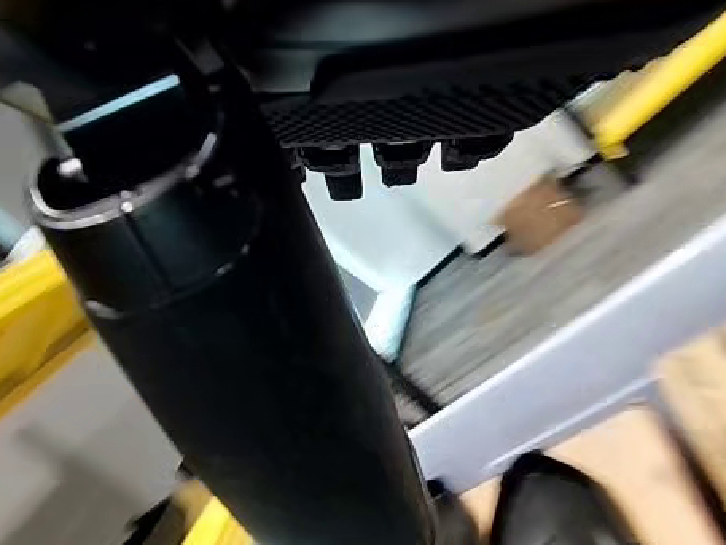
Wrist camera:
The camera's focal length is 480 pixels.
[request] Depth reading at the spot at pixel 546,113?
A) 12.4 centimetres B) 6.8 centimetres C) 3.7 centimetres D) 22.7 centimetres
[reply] B
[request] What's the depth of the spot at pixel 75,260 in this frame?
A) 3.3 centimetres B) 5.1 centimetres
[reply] B
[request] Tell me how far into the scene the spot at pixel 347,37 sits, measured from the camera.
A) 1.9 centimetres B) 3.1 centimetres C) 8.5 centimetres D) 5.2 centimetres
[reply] D
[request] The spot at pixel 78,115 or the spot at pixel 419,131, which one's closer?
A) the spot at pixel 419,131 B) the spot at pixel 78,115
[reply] B
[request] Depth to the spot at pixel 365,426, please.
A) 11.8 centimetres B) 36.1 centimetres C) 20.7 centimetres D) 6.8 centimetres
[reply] D
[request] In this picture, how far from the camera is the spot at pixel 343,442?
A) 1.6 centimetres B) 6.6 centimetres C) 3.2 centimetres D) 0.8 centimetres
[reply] B
